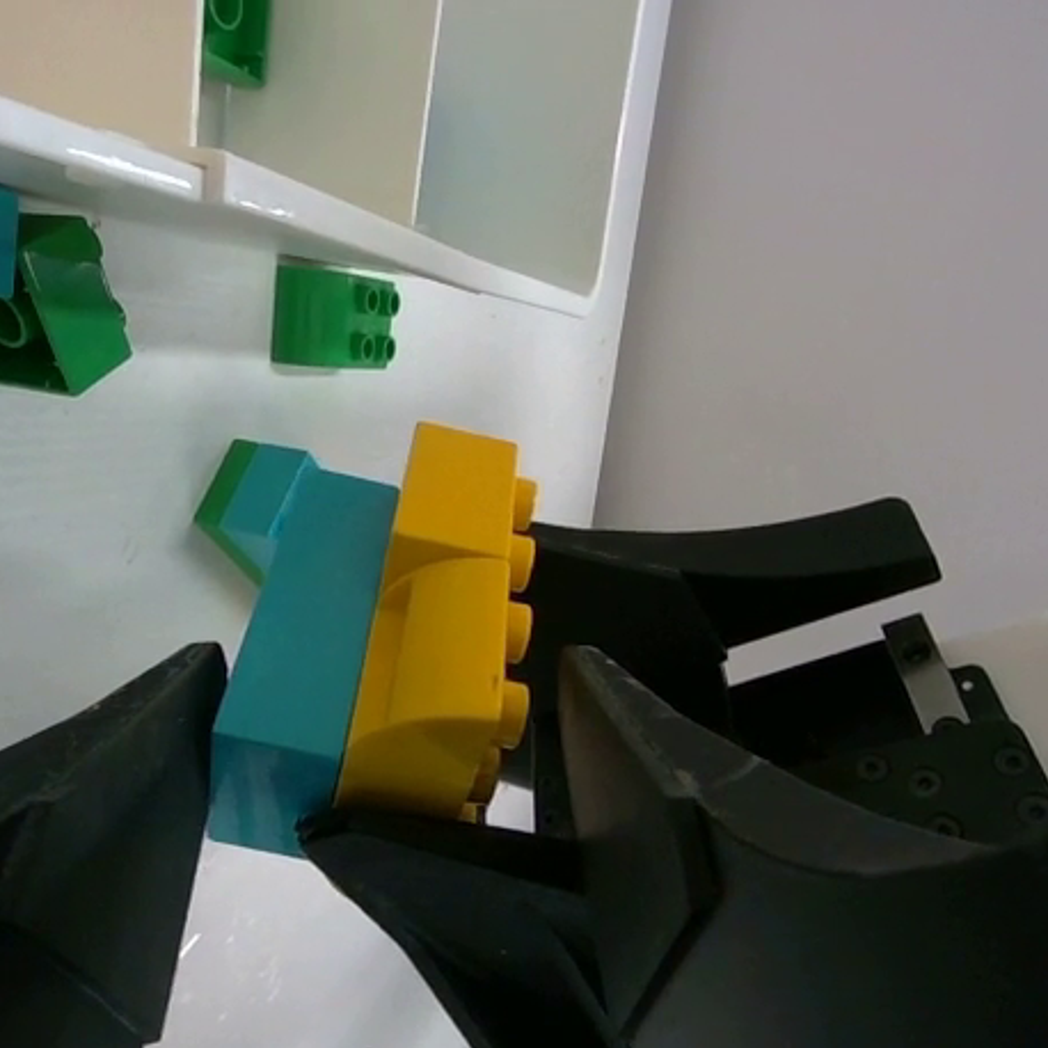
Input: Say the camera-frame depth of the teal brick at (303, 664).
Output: 13.7 cm
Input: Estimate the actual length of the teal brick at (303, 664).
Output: 6.6 cm
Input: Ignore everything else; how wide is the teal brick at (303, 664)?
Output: 1.9 cm
